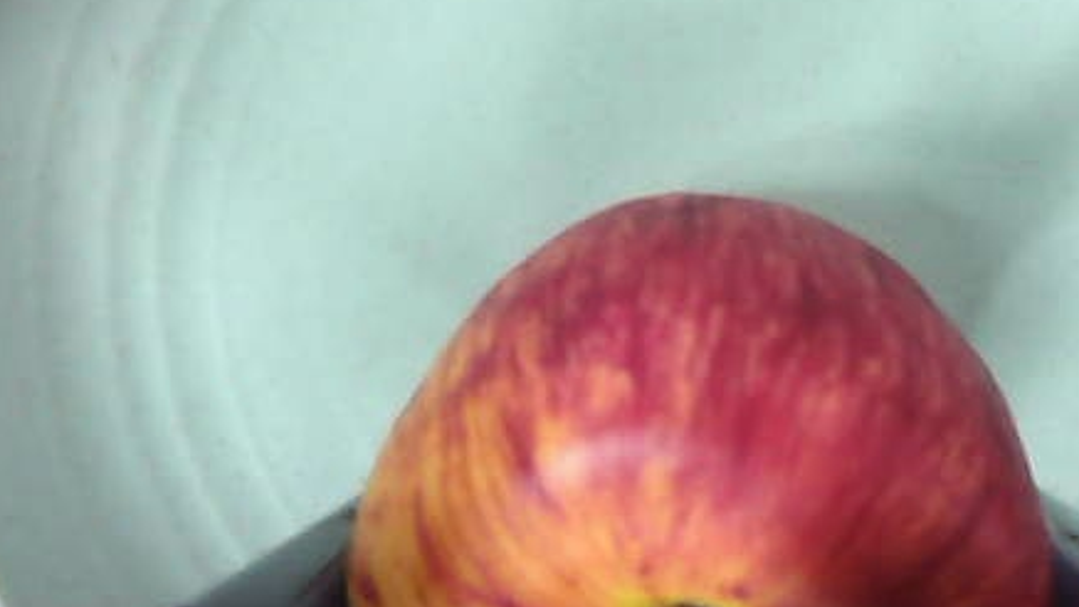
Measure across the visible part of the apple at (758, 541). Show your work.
Real size ≈ 6.2 cm
Endpoints: (357, 530), (1048, 550)
Size in pixels = √((1048 - 357)² + (550 - 530)²) = 691 px
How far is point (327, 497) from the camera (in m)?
0.171
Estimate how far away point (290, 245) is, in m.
0.172
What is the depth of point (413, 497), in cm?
9.5
